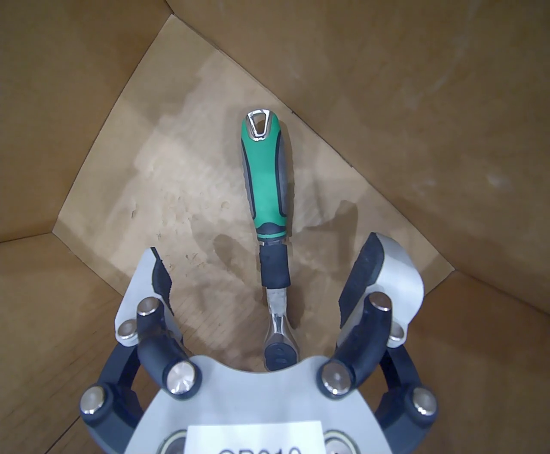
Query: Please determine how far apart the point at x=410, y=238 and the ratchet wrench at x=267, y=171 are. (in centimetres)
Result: 11.9 cm
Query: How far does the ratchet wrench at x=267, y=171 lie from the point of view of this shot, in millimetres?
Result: 130 mm
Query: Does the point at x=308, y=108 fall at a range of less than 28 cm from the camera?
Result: yes
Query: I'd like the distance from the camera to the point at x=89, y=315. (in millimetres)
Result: 161 mm
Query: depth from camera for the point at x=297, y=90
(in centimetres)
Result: 11.4 cm
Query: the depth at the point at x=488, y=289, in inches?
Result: 4.8 in
